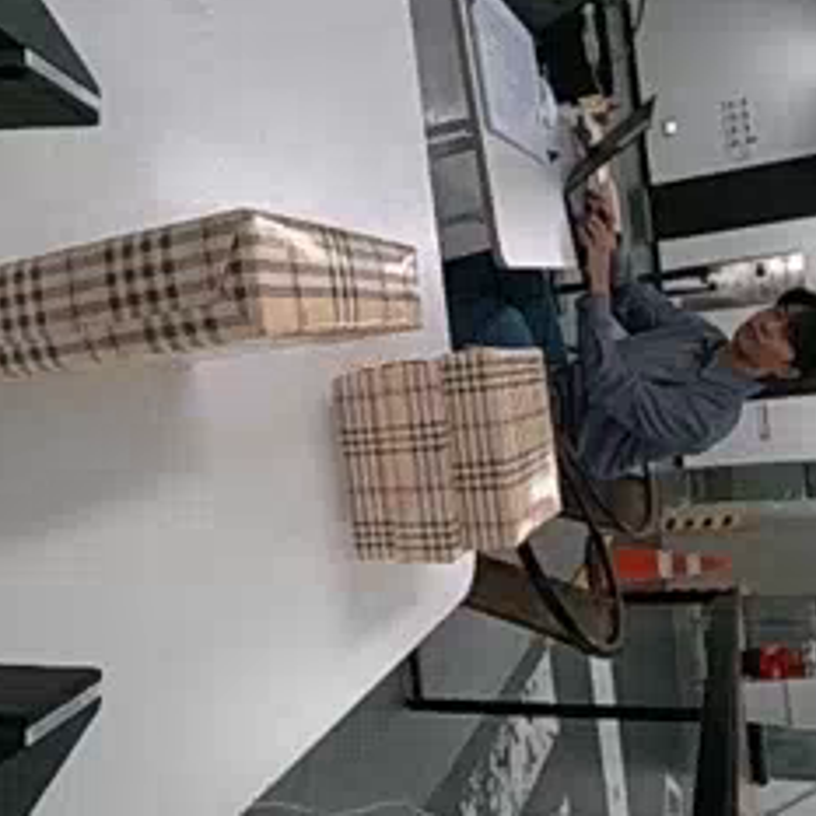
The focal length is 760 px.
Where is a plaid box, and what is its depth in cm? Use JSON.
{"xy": [236, 278], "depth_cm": 17.7}
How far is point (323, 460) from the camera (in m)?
0.40
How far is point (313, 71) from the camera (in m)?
0.43
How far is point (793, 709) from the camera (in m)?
1.42
